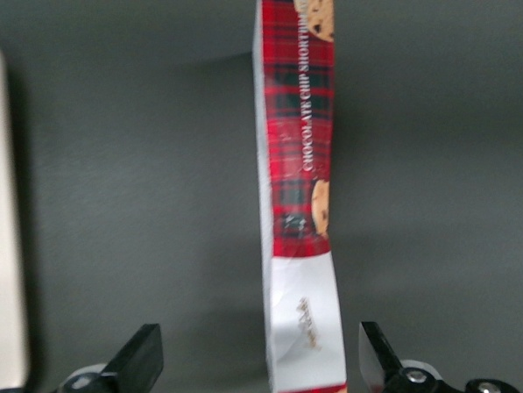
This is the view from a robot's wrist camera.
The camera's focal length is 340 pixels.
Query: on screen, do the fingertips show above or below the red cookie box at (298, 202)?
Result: below
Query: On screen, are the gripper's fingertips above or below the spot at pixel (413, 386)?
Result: above
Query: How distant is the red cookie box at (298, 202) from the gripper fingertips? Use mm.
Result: 65 mm
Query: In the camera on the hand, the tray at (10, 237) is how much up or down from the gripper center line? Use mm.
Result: 26 mm up
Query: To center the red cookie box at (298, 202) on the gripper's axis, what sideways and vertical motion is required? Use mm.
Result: 21 mm right and 55 mm up
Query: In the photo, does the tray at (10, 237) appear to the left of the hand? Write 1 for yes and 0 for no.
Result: 1
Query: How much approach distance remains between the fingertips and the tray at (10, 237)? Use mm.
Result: 70 mm
